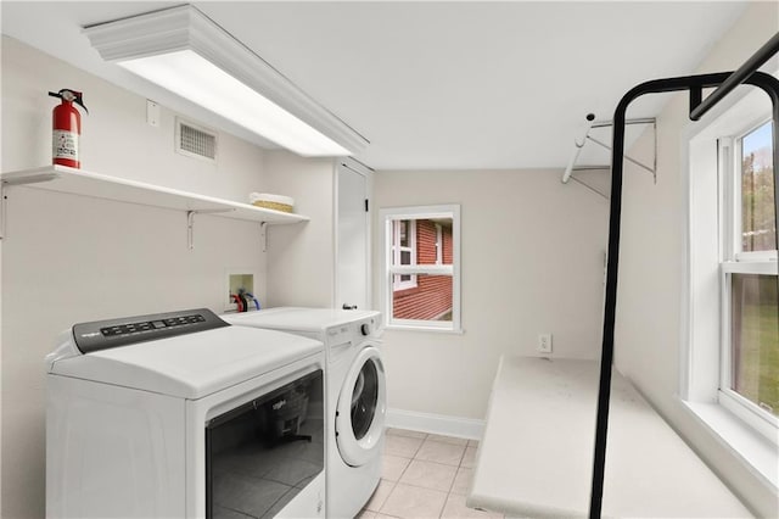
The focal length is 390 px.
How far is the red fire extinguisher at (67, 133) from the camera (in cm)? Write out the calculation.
Edge pixels: (67, 88), (71, 168)
Physical span ~ 29.0 cm
Span in pixels = sqrt((71 - 67)**2 + (168 - 88)**2) = 80 px
Depth = focal length * physical span / span in pixels = 390 * 29.0 / 80 = 141.4 cm
